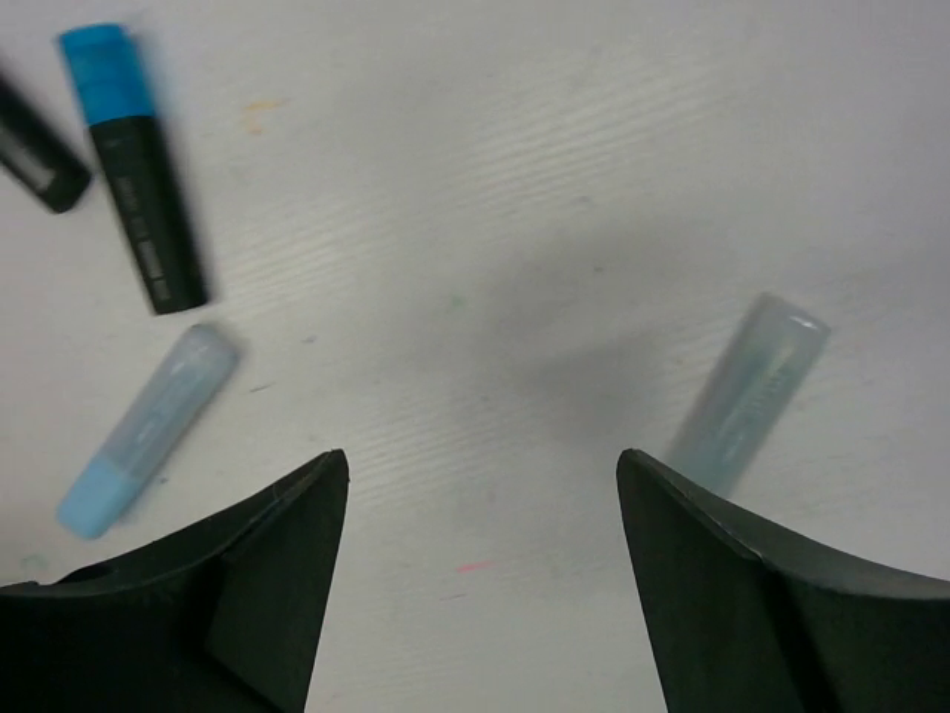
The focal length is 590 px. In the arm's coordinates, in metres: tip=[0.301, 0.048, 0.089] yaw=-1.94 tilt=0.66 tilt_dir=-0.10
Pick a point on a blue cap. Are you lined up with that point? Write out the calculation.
Blue cap: pixel (100, 52)
Going straight down, the gripper lands at: (523, 365)
Gap right in the image ≈ -0.154 m
Gap up in the image ≈ 0.112 m
Image right, in the arm's axes = (cos(yaw), sin(yaw)) = (cos(-1.94), sin(-1.94)) = (-0.361, -0.933)
Image up, in the arm's axes = (-sin(yaw), cos(yaw)) = (0.933, -0.361)
Move = gap right × image right + gap up × image up = -0.154 × (-0.361, -0.933) + 0.112 × (0.933, -0.361) = (0.160, 0.103) m
New position = tip + move = (0.301, 0.048) + (0.160, 0.103) = (0.461, 0.151) m
Length of the move = √(0.160² + 0.103²) = 0.190 m
Lined up (within 0.02 m)? 0.190 ≥ 0.02, so no
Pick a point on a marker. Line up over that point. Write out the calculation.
Marker: pixel (113, 95)
Going straight down, the gripper lands at: (523, 365)
Gap right in the image ≈ -0.151 m
Gap up in the image ≈ 0.098 m
Image right, in the arm's axes = (cos(yaw), sin(yaw)) = (cos(-1.94), sin(-1.94)) = (-0.361, -0.933)
Image up, in the arm's axes = (-sin(yaw), cos(yaw)) = (0.933, -0.361)
Move = gap right × image right + gap up × image up = -0.151 × (-0.361, -0.933) + 0.098 × (0.933, -0.361) = (0.146, 0.106) m
New position = tip + move = (0.301, 0.048) + (0.146, 0.106) = (0.447, 0.154) m
Length of the move = √(0.146² + 0.106²) = 0.180 m
Lined up already (within 0.02 m)? 0.180 ≥ 0.02, so no
